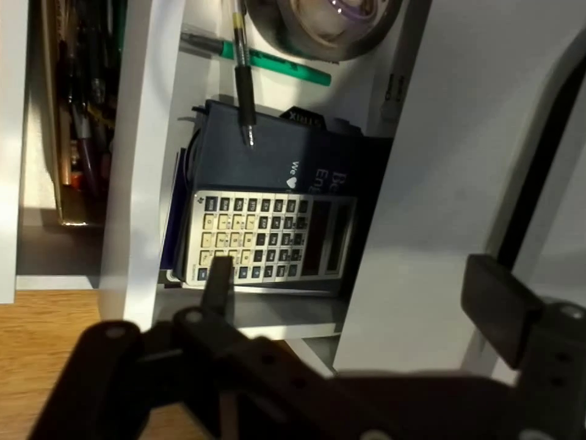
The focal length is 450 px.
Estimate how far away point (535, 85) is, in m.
0.20
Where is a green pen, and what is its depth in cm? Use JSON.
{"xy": [211, 44], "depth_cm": 30.1}
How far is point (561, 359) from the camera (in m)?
0.09
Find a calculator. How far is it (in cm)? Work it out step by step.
Location: (282, 233)
Opposite edges: (267, 282), (270, 193)
Size in the image = √((270 - 267)² + (282 - 193)²) = 89 px
Real size ≈ 7.0 cm
Depth = focal length × real size / size in the image = 450 × 7.0 / 89 = 35.4 cm
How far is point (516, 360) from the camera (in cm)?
13.1
